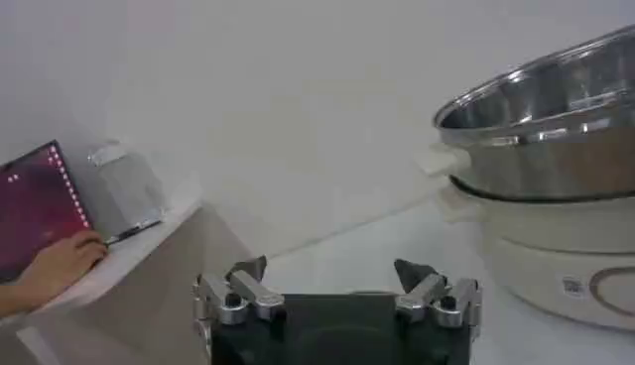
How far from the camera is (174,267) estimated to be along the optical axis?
827 millimetres

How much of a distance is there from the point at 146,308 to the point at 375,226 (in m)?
0.66

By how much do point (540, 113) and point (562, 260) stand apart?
0.23m

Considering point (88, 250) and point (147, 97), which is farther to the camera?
point (147, 97)

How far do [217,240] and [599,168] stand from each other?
73.4 cm

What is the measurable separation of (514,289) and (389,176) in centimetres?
36.4

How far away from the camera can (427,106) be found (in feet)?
2.14

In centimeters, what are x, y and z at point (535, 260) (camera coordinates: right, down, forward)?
(22.2, 7.8, 32.7)

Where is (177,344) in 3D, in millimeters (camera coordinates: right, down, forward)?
(-390, 457, 917)

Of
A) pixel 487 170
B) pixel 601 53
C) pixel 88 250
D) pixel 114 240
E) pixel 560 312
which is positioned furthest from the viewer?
pixel 114 240

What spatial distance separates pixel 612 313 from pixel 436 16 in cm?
51.8

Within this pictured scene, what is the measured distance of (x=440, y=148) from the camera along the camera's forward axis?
367mm

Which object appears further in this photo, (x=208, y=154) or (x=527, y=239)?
(x=208, y=154)

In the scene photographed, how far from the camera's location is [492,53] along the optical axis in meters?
0.60

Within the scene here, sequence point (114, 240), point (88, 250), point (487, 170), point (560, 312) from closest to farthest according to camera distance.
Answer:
point (487, 170) → point (560, 312) → point (88, 250) → point (114, 240)

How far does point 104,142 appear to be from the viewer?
72.2 centimetres

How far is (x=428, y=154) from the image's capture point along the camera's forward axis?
368 mm

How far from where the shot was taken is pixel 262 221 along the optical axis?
2.538ft

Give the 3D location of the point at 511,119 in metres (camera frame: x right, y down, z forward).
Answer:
(0.276, -0.089, 0.457)

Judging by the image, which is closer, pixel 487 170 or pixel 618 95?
pixel 487 170

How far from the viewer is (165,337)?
0.91m

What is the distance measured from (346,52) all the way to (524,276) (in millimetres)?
481

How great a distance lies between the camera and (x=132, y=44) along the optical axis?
0.67 m
